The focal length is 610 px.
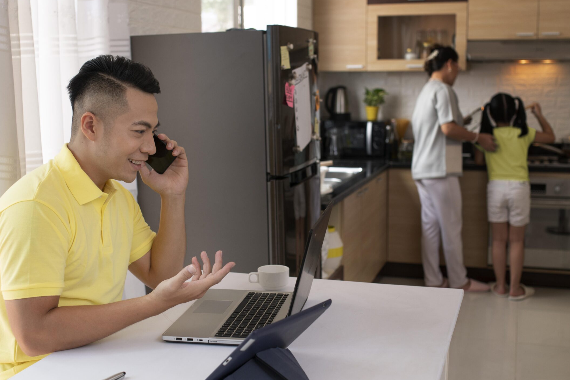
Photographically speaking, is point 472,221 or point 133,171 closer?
point 133,171

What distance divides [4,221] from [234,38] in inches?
52.2

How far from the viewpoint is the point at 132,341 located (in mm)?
1265

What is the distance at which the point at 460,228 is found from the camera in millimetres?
3967

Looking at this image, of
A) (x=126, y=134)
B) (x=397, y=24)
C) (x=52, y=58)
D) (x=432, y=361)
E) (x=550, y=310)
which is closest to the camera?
(x=432, y=361)

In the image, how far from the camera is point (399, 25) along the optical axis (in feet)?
14.3

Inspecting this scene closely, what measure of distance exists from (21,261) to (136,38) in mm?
1448

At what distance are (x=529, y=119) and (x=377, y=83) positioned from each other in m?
1.16

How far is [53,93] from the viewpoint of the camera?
200cm

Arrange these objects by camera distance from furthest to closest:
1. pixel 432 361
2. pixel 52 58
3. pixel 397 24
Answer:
pixel 397 24
pixel 52 58
pixel 432 361

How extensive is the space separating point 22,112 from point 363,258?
237 centimetres

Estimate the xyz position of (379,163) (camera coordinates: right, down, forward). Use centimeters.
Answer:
(65, -18, 421)

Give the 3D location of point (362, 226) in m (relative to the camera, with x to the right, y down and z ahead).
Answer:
(0.47, 0.22, 3.68)

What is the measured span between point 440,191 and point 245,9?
65.9 inches

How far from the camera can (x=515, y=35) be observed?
13.5ft

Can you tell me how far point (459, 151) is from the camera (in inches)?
151

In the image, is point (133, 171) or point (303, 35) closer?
point (133, 171)

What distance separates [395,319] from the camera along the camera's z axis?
1.37 m

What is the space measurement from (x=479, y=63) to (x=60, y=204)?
3914 millimetres

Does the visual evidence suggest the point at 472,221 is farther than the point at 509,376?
Yes

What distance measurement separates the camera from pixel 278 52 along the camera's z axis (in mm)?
2326

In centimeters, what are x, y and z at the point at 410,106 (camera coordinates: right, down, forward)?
(97, -65, 475)

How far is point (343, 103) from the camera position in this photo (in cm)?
471
